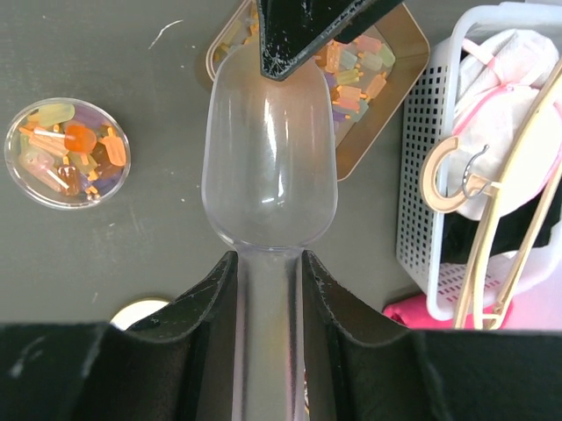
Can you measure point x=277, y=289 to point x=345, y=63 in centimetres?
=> 33.7 cm
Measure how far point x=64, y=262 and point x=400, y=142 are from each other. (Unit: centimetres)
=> 41.3 cm
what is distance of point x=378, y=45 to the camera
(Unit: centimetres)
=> 39.7 cm
